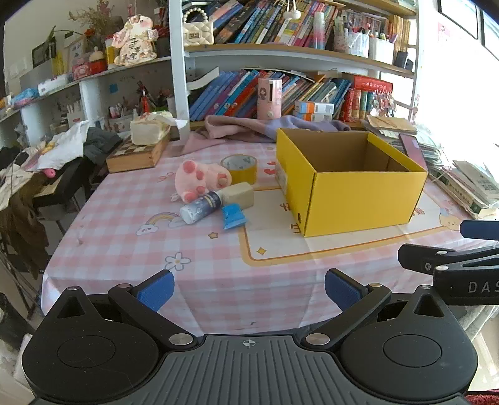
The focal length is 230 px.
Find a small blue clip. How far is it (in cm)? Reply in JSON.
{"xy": [233, 216], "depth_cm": 38.2}
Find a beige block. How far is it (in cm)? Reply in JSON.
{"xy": [241, 194], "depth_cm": 40.9}
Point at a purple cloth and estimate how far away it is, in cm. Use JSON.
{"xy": [249, 124], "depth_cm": 68.1}
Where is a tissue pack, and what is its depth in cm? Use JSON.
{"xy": [146, 133], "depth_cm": 57.0}
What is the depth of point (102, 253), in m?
0.332
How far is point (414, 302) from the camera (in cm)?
6.9
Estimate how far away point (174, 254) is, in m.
0.338
